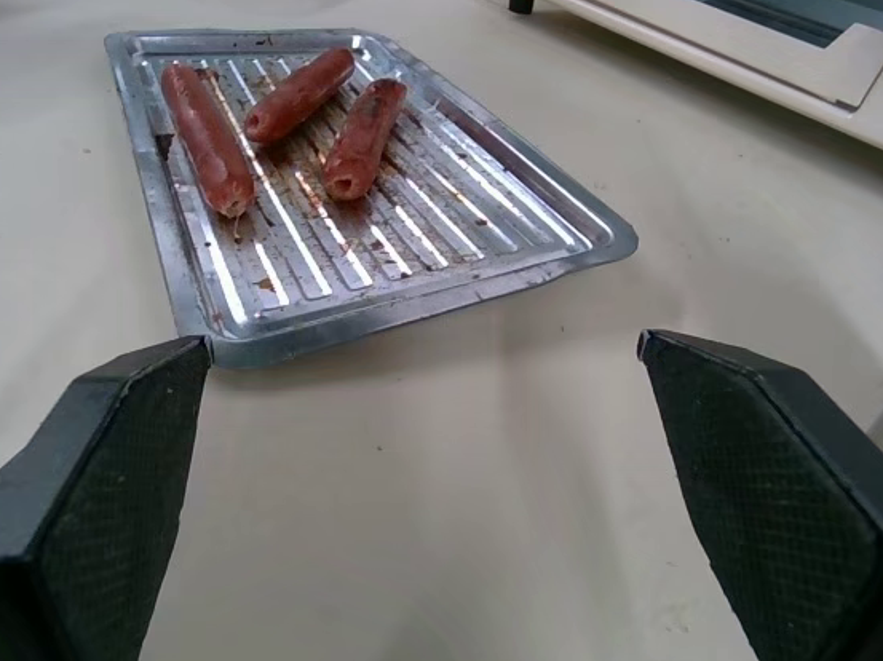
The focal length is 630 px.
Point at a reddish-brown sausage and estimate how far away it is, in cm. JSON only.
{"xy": [352, 163], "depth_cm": 21.8}
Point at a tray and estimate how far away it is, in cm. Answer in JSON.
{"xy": [468, 219], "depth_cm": 22.5}
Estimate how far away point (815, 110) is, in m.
0.292
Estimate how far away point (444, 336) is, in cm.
18.0
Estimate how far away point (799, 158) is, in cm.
31.5
